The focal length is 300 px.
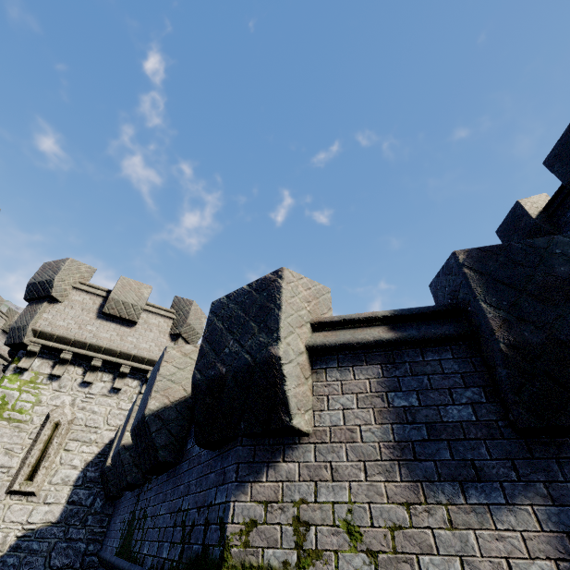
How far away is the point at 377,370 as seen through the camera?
10.2ft

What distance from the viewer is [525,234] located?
9.20m

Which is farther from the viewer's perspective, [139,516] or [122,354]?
[122,354]

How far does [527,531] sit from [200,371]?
3.20 metres

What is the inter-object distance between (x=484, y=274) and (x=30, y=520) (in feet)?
41.6

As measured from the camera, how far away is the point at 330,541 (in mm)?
2305

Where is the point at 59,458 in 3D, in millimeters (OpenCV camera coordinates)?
(-7138, 5535, 9420)

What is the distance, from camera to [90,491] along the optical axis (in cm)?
935

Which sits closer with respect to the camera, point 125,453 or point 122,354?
point 125,453

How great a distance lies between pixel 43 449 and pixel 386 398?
11.4 m

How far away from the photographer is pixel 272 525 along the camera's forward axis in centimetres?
246

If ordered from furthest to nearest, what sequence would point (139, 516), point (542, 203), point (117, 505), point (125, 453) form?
point (542, 203) → point (117, 505) → point (125, 453) → point (139, 516)

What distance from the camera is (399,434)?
2.67 metres

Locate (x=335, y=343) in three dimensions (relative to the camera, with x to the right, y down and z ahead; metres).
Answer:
(0.57, 0.66, 3.30)

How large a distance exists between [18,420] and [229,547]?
10.8 m

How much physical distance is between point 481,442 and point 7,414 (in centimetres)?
1279

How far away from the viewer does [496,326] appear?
2.66 m

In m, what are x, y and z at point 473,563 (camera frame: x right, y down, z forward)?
(1.33, 1.96, 2.05)

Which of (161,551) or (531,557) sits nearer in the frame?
(531,557)

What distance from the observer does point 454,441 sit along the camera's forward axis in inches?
99.9

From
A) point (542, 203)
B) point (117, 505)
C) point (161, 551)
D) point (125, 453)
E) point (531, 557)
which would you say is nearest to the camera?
point (531, 557)

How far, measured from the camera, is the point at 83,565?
8416 mm

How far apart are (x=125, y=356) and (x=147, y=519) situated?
7797 mm
